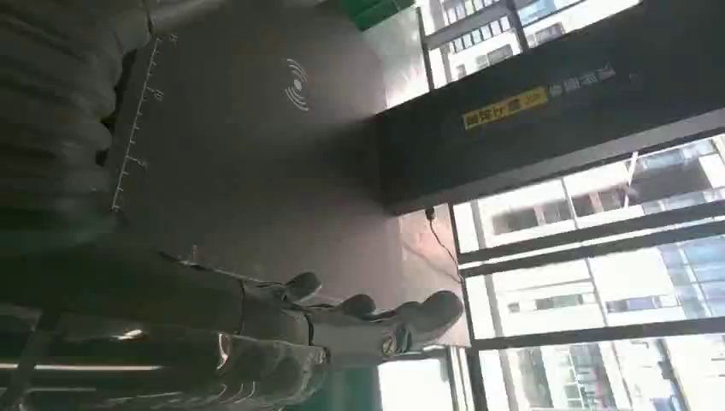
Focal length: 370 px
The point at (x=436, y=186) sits 43.8 cm from the camera.
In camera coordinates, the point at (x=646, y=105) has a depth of 34.9 cm.
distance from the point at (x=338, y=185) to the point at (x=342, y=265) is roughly 8.5 cm
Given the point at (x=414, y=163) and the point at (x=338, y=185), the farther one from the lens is the point at (x=414, y=163).
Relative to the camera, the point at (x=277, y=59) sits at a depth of 34.0 cm.
